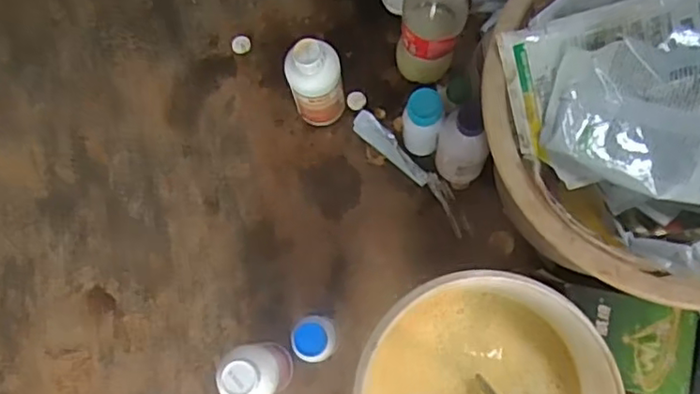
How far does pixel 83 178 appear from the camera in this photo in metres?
1.159

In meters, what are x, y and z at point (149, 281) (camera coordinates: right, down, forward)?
(-0.356, 0.151, 1.108)

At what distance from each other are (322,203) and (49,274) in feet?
1.659

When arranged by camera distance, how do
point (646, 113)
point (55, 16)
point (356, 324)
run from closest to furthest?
point (646, 113) < point (356, 324) < point (55, 16)

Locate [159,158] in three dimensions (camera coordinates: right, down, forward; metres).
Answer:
(-0.354, -0.073, 1.162)

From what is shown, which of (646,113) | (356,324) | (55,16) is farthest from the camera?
(55,16)

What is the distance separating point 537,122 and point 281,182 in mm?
521

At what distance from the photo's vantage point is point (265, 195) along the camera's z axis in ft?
3.733

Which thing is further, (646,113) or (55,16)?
(55,16)

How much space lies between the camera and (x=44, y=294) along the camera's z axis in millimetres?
1112

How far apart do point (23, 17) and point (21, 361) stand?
2.131 ft

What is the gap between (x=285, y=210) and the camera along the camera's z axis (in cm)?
112.8

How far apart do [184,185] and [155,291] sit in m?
0.197

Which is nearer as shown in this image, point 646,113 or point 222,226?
point 646,113

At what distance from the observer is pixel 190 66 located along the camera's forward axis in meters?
1.190

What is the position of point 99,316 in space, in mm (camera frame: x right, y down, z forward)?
(-441, 211, 1100)

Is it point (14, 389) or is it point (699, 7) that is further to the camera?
point (14, 389)

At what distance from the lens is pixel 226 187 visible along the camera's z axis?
114.5 cm

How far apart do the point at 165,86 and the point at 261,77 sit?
0.182 metres

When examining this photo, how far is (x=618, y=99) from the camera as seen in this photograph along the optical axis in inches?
28.86

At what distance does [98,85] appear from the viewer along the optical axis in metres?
1.196

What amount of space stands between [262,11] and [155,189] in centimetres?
39.5

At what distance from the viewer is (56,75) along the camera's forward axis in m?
1.200
